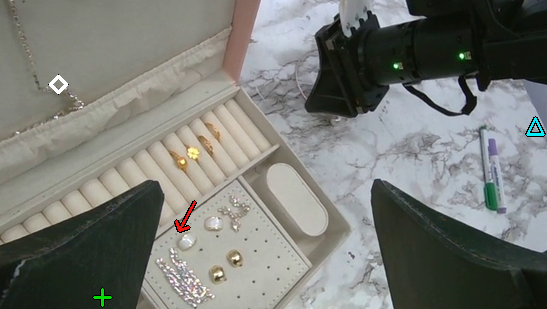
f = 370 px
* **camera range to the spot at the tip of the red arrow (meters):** 0.277
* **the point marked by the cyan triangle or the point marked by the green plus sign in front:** point marked by the green plus sign
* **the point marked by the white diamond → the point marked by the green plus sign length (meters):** 0.153
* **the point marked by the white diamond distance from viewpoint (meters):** 0.208
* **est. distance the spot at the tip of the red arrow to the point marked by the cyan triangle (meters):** 0.684
